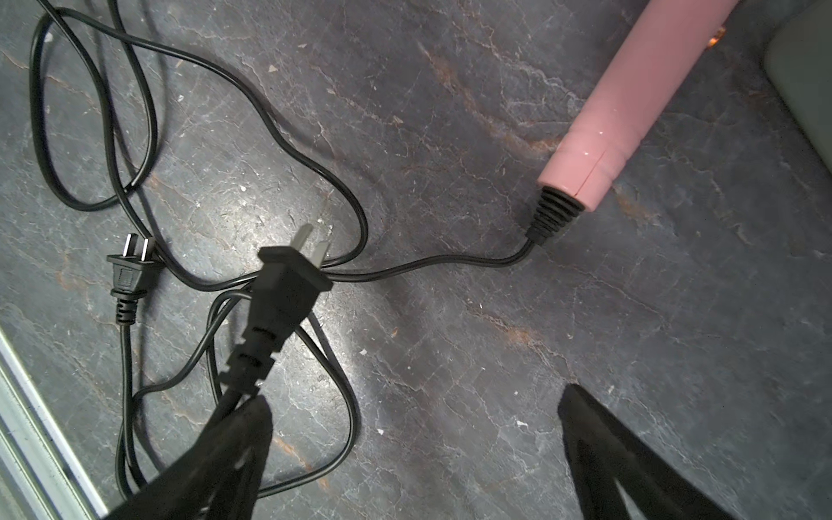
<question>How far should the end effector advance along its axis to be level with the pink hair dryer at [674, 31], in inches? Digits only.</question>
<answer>4.1</answer>
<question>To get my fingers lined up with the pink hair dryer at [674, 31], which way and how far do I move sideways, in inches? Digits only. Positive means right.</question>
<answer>4.9</answer>
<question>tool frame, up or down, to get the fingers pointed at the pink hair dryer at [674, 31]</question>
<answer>up</answer>
